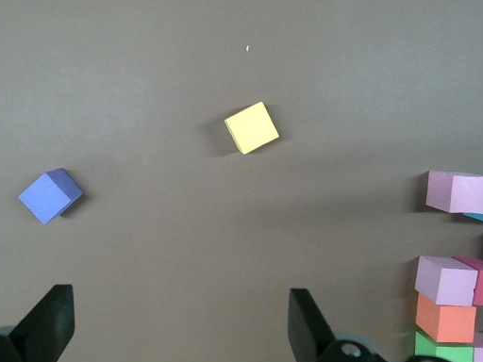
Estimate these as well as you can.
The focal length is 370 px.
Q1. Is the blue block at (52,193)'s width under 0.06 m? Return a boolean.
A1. False

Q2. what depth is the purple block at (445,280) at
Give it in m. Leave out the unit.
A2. 0.581

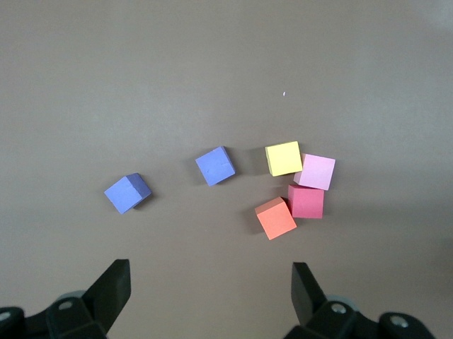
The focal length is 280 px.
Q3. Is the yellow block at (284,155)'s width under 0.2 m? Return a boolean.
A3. True

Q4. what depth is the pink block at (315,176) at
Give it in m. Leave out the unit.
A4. 0.542

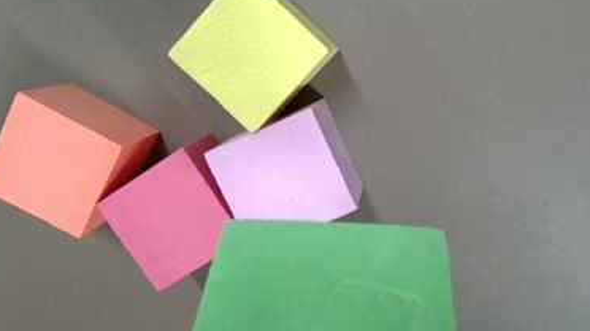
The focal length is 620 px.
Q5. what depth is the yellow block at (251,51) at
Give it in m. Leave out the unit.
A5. 0.311

